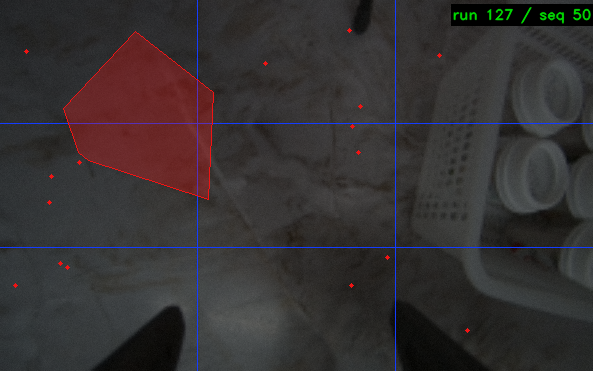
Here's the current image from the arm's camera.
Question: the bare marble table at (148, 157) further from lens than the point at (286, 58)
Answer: no

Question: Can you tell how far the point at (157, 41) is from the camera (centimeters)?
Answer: 20.8 cm

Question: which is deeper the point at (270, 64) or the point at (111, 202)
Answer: the point at (270, 64)

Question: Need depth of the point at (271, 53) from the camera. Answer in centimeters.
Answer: 23.7 cm

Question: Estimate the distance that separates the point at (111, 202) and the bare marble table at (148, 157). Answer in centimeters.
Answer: 5.0 cm

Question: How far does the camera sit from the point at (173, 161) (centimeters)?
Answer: 21.0 cm

